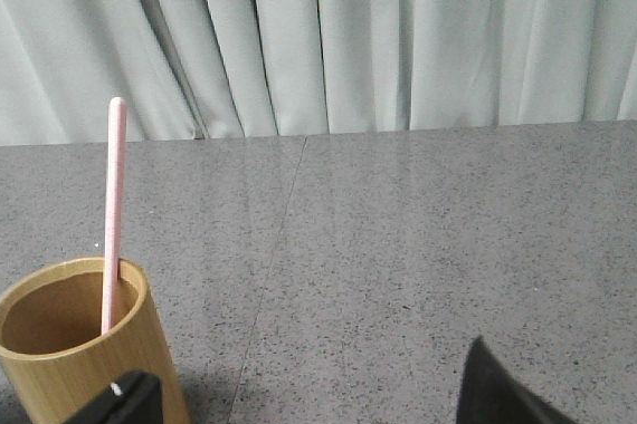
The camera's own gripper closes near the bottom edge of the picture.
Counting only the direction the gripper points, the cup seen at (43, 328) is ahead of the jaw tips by 18 cm.
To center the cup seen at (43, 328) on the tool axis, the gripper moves 15 cm left and 8 cm down.
